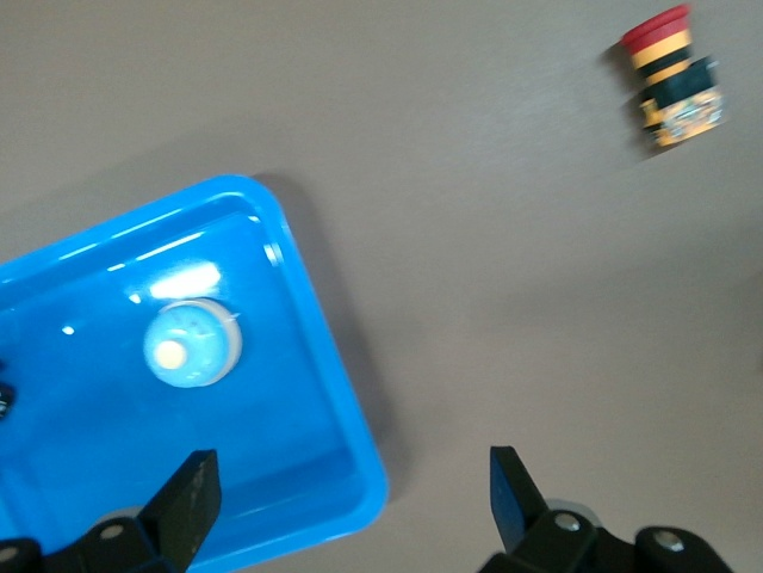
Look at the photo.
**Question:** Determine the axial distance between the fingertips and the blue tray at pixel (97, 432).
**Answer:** Along where the gripper points, the separation between its tips and the blue tray is 189mm.

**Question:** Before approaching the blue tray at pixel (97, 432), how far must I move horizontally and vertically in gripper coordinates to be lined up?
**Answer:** In the tool frame, pointing the fingers straight at the blue tray at pixel (97, 432) calls for a shift of 212mm left and 76mm down.

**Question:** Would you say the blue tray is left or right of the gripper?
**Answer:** From the hand's current position, the blue tray is to the left.

